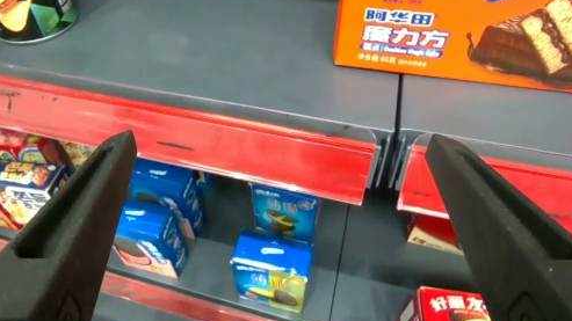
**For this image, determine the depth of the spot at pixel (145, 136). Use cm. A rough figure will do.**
25

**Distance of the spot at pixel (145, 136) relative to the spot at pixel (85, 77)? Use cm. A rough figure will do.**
6

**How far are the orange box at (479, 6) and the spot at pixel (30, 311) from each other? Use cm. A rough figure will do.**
24

